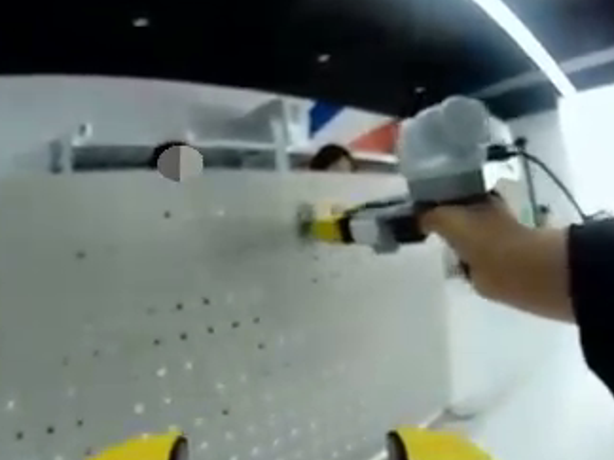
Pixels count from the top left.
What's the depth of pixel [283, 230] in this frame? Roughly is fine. 40 cm.
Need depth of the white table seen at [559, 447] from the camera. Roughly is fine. 37 cm.
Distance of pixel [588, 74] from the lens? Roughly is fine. 398 cm.
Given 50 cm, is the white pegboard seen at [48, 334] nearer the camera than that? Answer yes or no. Yes.
